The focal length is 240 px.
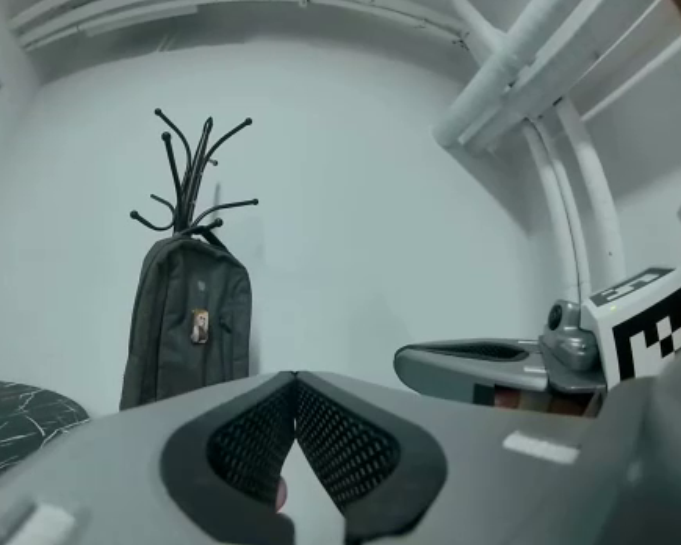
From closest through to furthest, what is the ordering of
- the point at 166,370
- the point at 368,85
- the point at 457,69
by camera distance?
the point at 166,370 → the point at 368,85 → the point at 457,69

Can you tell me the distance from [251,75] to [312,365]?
4.649ft

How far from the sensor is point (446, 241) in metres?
1.04

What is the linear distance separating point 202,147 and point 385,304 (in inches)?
32.59

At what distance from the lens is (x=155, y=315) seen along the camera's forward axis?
1.124 ft

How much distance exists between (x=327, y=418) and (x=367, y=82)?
1.55 meters

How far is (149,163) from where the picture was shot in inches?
28.99

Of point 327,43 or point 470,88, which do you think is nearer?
point 470,88

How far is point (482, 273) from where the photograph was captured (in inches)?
41.96

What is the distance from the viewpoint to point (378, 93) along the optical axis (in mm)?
1129

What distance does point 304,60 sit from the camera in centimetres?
105.9

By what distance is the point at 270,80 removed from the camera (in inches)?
38.23

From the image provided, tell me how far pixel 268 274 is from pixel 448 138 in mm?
1135

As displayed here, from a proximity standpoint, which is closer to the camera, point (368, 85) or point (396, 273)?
point (396, 273)

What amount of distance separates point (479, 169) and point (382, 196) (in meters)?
0.69

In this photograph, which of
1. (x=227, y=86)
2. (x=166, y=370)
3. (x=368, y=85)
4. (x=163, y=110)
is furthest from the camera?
(x=368, y=85)

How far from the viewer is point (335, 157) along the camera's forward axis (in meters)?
0.97

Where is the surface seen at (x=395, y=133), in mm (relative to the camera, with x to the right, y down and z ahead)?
(296, -687, 1089)

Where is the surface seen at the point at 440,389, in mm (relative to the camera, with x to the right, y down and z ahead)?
(67, 75, 145)

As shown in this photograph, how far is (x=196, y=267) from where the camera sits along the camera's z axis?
18.47 inches

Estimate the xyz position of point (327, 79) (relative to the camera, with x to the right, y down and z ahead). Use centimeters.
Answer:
(-2.6, -105.2, 106.5)

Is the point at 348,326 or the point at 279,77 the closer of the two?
the point at 348,326

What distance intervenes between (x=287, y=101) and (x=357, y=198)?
61.6 cm
